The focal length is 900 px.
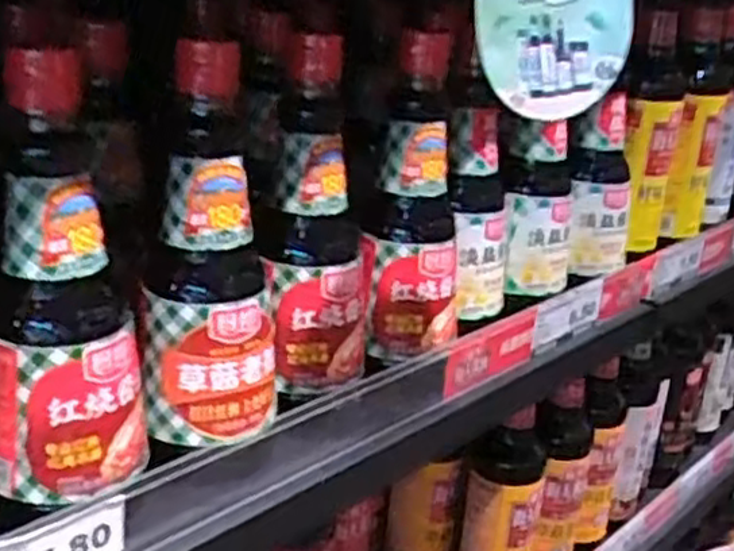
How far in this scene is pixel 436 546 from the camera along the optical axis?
76.8cm

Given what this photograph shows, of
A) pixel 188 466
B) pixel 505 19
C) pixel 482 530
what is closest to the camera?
pixel 505 19

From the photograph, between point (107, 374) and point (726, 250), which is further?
point (726, 250)

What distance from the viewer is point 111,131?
465mm

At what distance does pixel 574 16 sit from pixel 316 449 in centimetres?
25.5

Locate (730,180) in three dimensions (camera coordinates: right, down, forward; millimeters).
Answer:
(341, -89, 851)

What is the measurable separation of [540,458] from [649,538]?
264 mm

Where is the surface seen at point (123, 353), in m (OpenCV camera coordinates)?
(-0.108, 0.034, 0.397)

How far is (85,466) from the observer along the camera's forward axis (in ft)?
1.293

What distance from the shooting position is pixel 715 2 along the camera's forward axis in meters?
0.719

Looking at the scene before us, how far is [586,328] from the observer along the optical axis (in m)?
0.669

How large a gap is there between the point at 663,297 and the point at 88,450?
52.1 centimetres

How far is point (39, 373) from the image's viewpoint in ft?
1.228

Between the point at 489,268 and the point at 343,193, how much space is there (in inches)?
6.19

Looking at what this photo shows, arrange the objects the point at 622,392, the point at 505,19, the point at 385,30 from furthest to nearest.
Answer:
1. the point at 622,392
2. the point at 385,30
3. the point at 505,19

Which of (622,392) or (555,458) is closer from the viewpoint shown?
(555,458)

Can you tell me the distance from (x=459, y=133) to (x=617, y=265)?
21.0 cm

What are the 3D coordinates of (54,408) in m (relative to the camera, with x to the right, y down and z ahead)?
(-0.133, 0.057, 0.381)

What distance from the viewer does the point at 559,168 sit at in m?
0.663

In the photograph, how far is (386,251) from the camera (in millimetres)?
532

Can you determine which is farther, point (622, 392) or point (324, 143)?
point (622, 392)

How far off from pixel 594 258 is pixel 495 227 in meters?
0.133

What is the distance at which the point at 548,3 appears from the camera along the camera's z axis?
38.1cm
